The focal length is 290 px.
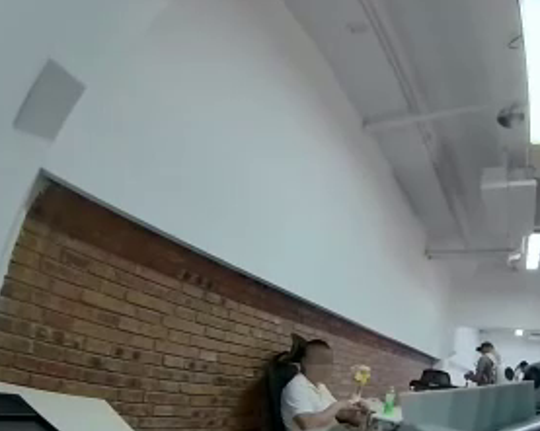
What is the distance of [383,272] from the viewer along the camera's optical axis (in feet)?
8.00

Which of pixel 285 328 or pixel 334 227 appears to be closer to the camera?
pixel 285 328

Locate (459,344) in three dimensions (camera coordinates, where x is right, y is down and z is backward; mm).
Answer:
(2961, 2016, -3720)

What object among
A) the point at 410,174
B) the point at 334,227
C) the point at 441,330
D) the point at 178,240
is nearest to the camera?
the point at 178,240

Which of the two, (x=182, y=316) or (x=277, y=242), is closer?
(x=182, y=316)

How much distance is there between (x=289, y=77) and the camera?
175.7 centimetres

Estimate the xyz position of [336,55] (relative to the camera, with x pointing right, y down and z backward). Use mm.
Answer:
(386, -1113, -1979)

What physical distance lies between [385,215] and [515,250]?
173.0 centimetres

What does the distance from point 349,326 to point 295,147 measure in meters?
1.42

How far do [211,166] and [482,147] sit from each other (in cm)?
229.9

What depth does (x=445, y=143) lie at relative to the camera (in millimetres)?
2376

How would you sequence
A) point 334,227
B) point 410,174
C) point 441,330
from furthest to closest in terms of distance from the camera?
point 441,330
point 410,174
point 334,227

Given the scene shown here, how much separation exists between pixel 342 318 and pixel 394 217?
4.021ft

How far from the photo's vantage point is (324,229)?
1.89 m

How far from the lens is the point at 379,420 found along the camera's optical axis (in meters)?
1.45

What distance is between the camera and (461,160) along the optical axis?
2.45 meters

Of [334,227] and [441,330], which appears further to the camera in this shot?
[441,330]

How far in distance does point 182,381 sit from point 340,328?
1.27 meters

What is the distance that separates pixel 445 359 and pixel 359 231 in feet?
10.83

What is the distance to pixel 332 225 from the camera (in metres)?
1.96

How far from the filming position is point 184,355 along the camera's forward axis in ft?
4.15

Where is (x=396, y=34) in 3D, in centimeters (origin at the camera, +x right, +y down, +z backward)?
(73.9, -125.8, -178.9)

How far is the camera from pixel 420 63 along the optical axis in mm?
1887
